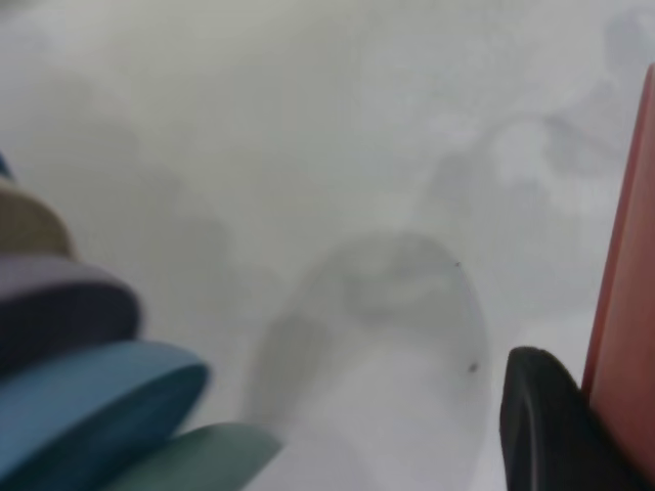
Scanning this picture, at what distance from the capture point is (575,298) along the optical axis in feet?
1.350

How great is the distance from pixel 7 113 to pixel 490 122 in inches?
11.90

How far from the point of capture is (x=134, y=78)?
376 mm

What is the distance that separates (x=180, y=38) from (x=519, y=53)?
0.242 m

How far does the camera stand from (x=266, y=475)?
1.086ft

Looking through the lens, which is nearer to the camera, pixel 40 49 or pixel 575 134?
pixel 40 49

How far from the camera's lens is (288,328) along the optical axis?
1.170ft

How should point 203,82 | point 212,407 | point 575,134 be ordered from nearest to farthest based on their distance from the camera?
point 212,407 < point 203,82 < point 575,134

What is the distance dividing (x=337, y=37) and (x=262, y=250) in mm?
162

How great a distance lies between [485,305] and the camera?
39.3 cm

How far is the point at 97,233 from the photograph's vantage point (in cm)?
34.4

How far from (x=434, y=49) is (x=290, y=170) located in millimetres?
146

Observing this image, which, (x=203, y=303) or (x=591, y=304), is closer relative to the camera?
(x=203, y=303)

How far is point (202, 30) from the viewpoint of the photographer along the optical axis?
397 mm

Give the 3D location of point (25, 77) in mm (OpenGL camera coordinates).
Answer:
(-175, 100, -358)

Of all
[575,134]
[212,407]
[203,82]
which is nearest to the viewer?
[212,407]

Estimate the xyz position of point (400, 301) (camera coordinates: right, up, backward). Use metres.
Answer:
(0.040, -0.029, -0.380)

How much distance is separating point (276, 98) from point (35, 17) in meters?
0.147

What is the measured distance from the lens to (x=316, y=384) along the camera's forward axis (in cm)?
35.2

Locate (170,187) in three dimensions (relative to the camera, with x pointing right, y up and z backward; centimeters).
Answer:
(-9.5, 3.8, -36.2)

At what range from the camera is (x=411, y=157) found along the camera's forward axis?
1.352ft

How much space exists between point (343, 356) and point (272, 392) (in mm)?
45

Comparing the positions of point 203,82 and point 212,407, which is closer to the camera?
point 212,407
